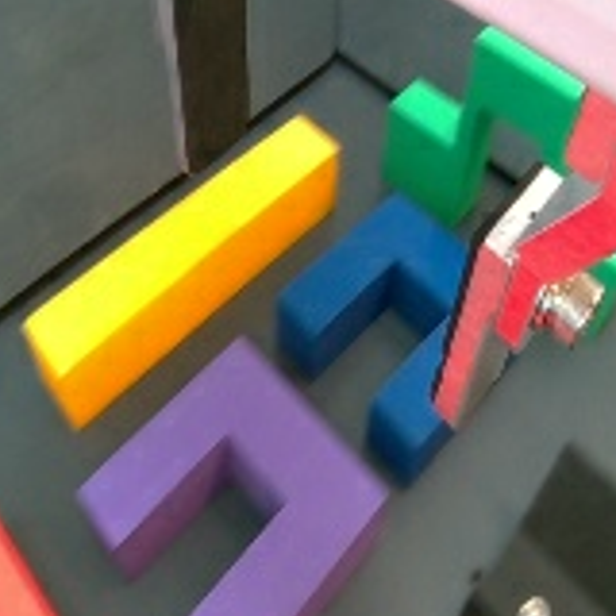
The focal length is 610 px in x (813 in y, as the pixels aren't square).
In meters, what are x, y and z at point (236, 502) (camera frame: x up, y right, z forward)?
(-0.073, -0.036, 0.297)

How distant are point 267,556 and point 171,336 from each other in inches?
4.97

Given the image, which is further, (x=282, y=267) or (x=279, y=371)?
(x=282, y=267)

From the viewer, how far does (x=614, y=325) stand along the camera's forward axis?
36.8cm

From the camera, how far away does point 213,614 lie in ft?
0.779

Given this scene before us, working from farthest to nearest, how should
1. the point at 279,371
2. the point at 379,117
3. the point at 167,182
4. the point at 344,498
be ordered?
1. the point at 379,117
2. the point at 167,182
3. the point at 279,371
4. the point at 344,498

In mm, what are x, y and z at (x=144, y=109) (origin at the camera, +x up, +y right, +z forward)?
(97, -108, 400)

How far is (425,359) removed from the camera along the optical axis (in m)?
0.309

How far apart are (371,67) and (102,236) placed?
0.231 metres

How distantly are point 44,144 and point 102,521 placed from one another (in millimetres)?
192

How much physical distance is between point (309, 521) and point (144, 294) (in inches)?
5.03

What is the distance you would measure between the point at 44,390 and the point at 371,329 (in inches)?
7.40

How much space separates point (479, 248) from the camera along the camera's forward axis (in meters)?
0.116

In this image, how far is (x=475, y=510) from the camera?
30.0 centimetres

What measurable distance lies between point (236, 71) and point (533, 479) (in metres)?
0.222

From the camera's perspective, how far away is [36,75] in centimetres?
36.3

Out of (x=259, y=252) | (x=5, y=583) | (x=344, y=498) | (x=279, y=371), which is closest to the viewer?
(x=5, y=583)

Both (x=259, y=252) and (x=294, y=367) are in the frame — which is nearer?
(x=294, y=367)

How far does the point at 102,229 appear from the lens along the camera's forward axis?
0.382 meters

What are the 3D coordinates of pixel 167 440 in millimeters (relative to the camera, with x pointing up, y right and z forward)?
(-47, -66, 279)

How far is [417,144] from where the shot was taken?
1.297 feet

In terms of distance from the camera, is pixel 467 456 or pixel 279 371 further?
pixel 279 371

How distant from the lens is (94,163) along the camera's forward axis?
380 mm
